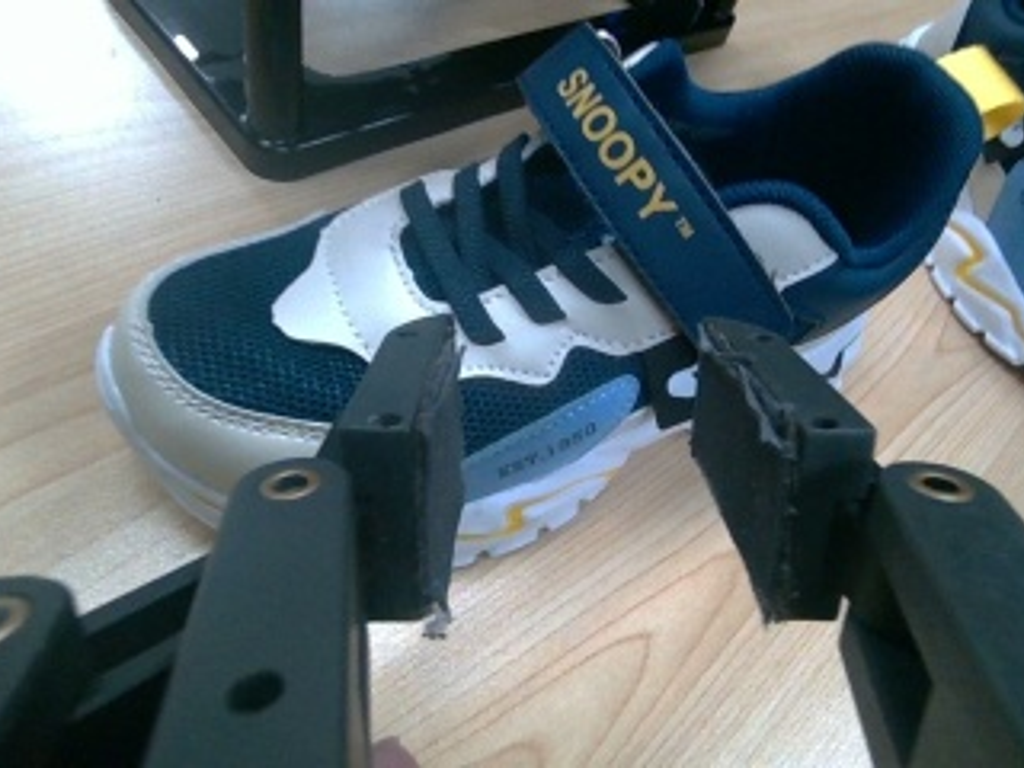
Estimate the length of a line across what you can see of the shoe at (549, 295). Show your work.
Physical size: about 19.2 cm
Edge pixels: (185, 504), (940, 71)
Size in pixels = sqrt((940 - 185)^2 + (504 - 71)^2) = 870 px
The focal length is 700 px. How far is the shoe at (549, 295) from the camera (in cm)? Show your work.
Depth = focal length * physical size / size in pixels = 700 * 19.2 / 870 = 15.4 cm
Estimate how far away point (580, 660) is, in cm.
17.3
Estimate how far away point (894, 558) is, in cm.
7.0
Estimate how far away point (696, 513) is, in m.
0.205
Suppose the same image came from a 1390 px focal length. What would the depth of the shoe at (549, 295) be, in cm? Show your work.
Depth = focal length * physical size / size in pixels = 1390 * 19.2 / 870 = 30.7 cm
